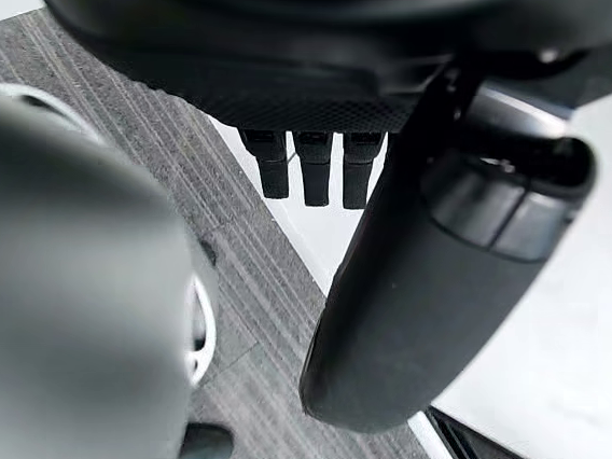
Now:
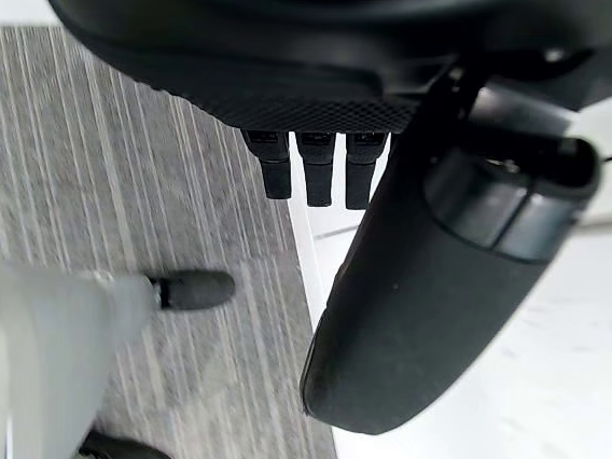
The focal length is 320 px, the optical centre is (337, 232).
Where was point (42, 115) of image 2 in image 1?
out of view
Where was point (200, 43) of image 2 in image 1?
on the gripper
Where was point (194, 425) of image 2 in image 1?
[231, 391]
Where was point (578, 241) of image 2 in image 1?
hidden
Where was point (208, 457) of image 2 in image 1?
[256, 413]
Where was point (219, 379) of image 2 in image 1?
[237, 345]
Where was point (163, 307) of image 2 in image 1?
hidden
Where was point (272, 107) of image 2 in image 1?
on the gripper
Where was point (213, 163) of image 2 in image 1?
[142, 143]
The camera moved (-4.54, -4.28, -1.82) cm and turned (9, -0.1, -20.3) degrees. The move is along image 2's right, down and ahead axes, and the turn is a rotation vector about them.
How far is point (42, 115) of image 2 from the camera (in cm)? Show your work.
In image 1: out of view, so can't triangulate
Depth ≈ 50.0 cm
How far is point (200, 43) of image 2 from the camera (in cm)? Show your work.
In image 1: it moves with the camera, so can't triangulate
Depth ≈ 5.0 cm
